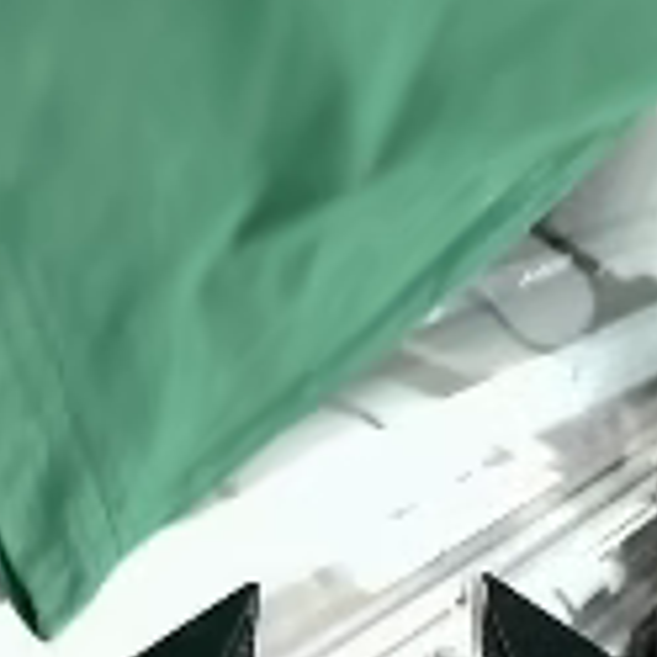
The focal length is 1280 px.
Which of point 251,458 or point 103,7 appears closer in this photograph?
point 103,7

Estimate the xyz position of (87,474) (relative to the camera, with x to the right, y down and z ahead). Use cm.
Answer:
(-5.0, 3.0, 26.3)

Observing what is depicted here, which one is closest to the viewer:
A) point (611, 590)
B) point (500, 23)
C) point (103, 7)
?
point (103, 7)

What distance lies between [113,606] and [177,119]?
4.53 inches

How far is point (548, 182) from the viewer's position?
35.6 centimetres

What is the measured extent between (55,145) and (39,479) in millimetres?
69

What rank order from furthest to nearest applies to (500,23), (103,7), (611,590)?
1. (611,590)
2. (500,23)
3. (103,7)

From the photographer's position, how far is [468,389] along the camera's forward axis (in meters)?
0.377

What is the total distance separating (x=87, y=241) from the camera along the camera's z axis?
0.240m

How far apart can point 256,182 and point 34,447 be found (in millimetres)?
70

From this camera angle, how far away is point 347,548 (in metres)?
0.365

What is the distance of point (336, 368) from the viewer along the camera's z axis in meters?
0.318

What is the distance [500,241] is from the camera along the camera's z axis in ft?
1.152

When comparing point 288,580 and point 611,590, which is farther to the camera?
point 611,590

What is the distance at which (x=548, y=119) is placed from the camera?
330 mm

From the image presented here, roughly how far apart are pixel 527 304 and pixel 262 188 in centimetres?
15.0

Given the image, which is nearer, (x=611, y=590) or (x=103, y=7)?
(x=103, y=7)

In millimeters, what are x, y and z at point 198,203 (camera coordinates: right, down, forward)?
(-26, -25, 256)

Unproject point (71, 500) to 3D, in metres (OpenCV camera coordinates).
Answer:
(-0.053, 0.036, 0.262)

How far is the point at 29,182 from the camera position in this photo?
223mm

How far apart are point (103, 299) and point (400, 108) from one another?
0.081 meters

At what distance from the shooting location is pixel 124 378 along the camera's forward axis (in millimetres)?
260

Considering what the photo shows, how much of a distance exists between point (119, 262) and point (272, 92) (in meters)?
0.045
